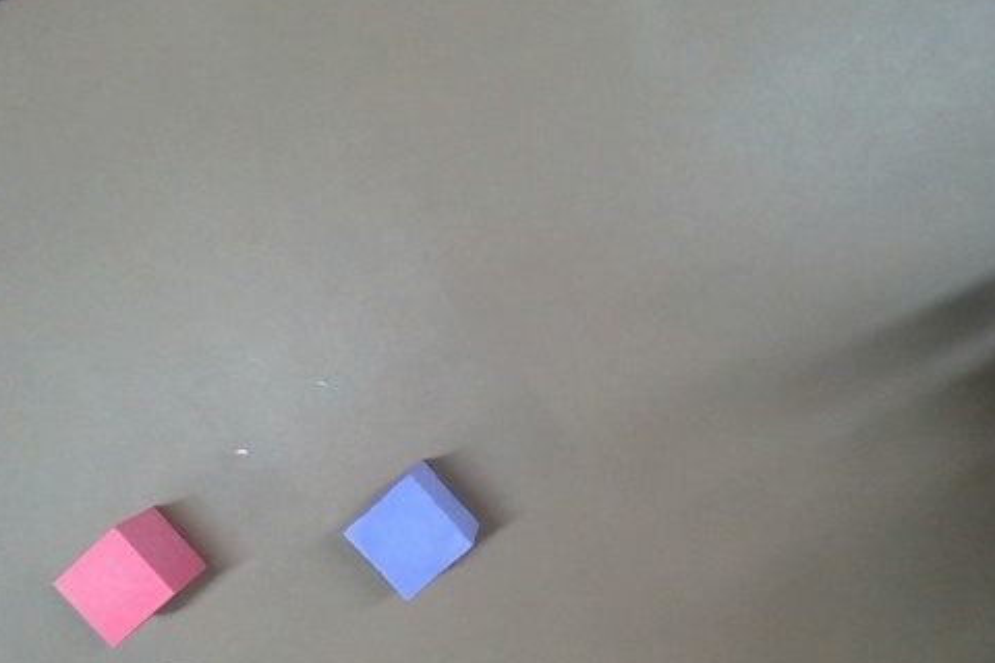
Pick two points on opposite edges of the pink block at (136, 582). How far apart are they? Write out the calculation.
Physical size ≈ 5.7 cm
Edge pixels: (100, 541), (158, 606)
Apparent size = √((158 − 100)² + (606 − 541)²) = 87 px
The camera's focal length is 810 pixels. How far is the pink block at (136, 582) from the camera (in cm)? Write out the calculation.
Depth = focal length × physical size ÷ apparent size = 810 × 5.7 ÷ 87 = 53.1 cm
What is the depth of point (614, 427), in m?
0.566
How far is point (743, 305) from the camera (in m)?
0.554
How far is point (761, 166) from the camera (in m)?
0.543
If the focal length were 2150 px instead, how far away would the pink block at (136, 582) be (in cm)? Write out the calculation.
Depth = focal length × physical size ÷ apparent size = 2150 × 5.7 ÷ 87 = 140.9 cm
